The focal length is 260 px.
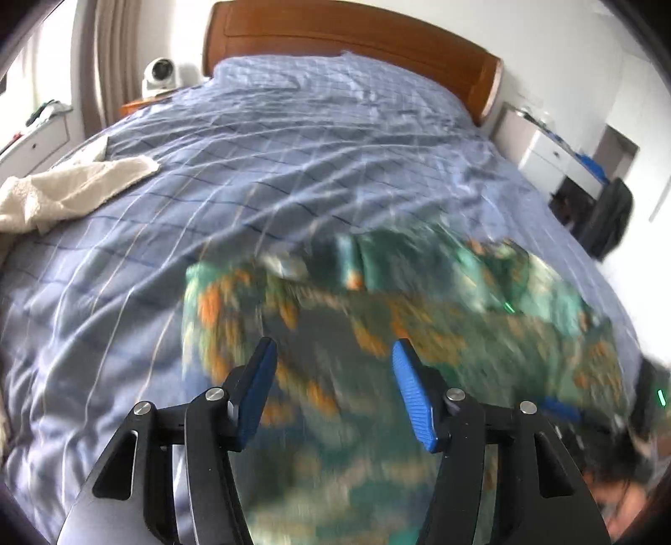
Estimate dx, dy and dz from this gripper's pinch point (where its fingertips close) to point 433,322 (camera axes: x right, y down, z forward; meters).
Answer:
(0.072, -0.003, 0.045)

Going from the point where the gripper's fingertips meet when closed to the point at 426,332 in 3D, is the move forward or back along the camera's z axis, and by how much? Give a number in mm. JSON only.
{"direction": "forward", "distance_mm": 37}

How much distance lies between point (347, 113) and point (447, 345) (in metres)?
0.774

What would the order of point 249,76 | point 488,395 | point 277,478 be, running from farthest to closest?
1. point 249,76
2. point 488,395
3. point 277,478

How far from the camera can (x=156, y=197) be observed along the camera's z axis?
24.8cm

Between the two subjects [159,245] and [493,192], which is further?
[493,192]

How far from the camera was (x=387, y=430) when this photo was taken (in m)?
0.119

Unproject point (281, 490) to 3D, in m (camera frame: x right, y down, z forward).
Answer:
(-0.024, 0.100, 0.091)

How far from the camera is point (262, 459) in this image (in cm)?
10.0

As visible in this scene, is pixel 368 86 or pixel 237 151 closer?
pixel 237 151

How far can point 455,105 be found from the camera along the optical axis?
98.7 cm

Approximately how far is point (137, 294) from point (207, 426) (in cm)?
16.7

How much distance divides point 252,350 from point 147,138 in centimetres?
50.6

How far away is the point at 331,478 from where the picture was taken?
9.9 centimetres

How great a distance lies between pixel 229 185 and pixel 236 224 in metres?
0.084

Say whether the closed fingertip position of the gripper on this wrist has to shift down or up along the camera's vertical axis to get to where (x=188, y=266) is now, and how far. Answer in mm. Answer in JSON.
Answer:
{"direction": "up", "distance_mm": 44}

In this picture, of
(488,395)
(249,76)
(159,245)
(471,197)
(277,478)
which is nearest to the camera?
(277,478)

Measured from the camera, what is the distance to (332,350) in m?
0.148

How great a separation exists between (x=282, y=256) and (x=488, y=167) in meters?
0.760

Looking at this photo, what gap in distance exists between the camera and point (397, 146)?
1.762ft

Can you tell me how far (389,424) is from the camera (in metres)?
0.121

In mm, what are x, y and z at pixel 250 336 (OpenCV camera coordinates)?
(-48, 34, 144)

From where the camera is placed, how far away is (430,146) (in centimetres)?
62.0

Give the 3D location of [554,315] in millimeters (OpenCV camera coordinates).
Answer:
(272, 46, 233)

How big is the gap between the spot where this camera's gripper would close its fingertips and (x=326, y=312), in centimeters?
3.9

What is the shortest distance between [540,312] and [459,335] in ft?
0.550

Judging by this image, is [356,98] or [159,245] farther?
[356,98]
